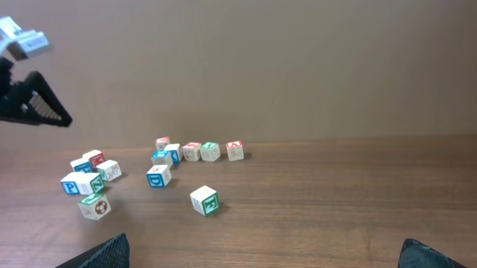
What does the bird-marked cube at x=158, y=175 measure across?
About 4.0 centimetres
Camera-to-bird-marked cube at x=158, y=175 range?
About 50.3 centimetres
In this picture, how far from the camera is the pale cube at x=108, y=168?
About 54.7 centimetres
